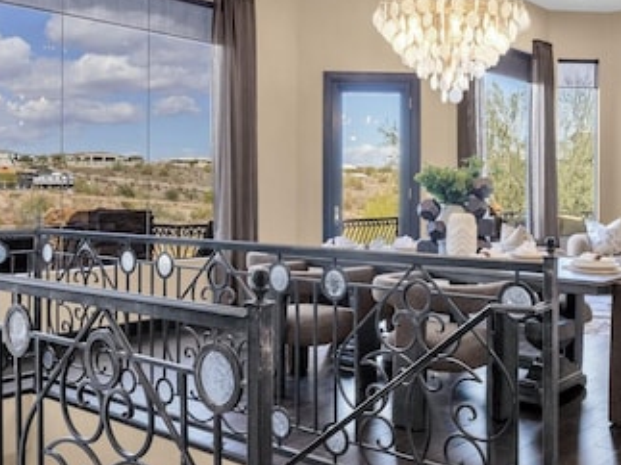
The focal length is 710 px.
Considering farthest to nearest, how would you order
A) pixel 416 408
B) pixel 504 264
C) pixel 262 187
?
pixel 262 187, pixel 416 408, pixel 504 264

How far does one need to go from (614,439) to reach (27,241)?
443 centimetres

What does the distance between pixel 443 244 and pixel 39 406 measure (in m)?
2.83

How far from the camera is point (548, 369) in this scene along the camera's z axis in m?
2.48

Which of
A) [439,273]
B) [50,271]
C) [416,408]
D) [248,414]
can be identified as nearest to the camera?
[248,414]

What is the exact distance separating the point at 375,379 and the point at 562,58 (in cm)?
676

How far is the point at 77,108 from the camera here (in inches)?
237

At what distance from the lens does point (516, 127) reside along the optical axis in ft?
29.9

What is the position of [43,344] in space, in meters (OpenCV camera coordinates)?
(-0.85, 0.36, 2.37)

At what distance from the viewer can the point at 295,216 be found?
7544 millimetres

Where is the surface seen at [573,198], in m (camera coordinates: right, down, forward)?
(3.70, -0.47, 9.74)

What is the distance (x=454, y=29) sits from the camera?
4655 mm

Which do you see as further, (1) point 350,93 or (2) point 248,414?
(1) point 350,93

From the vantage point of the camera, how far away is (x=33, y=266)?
4899mm

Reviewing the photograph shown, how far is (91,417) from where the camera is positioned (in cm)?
474

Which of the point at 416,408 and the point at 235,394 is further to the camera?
the point at 416,408

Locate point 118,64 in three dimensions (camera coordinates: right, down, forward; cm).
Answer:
(-167, -148, 623)

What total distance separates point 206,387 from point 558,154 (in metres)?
8.92

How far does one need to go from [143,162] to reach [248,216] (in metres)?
1.10

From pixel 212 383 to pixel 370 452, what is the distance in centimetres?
211

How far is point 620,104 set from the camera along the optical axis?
950 centimetres

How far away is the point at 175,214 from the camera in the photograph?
21.8ft

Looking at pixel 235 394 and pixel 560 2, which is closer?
pixel 235 394
